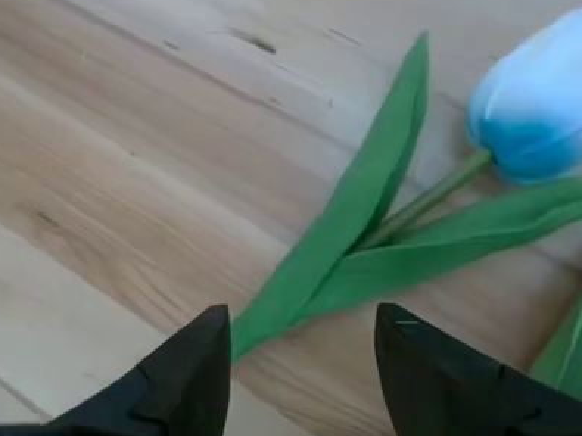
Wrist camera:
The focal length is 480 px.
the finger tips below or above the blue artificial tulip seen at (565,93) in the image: below
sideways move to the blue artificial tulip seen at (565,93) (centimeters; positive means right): 5.8
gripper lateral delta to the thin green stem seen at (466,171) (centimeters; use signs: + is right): 4.3
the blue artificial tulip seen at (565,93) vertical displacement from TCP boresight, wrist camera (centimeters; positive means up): 5.1
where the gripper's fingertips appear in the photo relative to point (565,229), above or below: below
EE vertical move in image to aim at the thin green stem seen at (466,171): up
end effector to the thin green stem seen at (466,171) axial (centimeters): 2.7
